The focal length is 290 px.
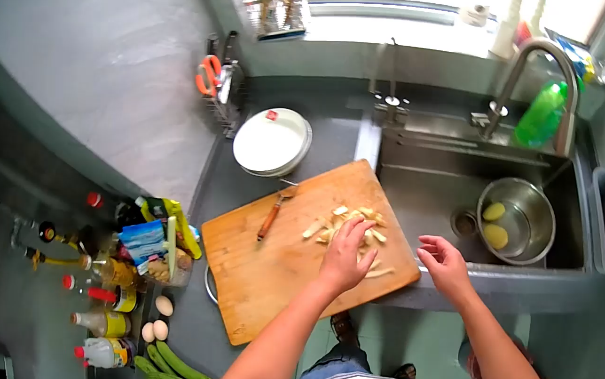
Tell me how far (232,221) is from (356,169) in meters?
0.346

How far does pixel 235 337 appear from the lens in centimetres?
60.9

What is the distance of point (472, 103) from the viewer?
720 mm

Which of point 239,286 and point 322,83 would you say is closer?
point 239,286

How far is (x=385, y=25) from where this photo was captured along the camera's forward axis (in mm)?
687

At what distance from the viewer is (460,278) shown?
15.77 inches

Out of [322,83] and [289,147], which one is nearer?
[289,147]

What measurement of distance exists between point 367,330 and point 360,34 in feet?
4.068

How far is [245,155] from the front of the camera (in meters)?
0.744

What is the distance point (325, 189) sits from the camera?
71.8 centimetres

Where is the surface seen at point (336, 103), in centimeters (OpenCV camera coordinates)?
(9.6, -25.9, 84.1)

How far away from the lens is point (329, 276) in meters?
0.448

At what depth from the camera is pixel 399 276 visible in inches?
23.14

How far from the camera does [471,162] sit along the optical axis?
121.7 centimetres

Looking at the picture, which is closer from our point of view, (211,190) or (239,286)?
(239,286)

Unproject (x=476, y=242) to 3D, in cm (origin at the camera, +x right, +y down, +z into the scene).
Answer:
(55.2, 17.2, 79.8)

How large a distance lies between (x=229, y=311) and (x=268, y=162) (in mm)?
380

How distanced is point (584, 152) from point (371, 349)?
123.1 cm

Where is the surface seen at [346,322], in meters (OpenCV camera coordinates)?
(0.189, 0.623, 1.254)

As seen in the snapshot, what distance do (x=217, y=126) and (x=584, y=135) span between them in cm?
117.0

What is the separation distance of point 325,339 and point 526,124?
1257 mm
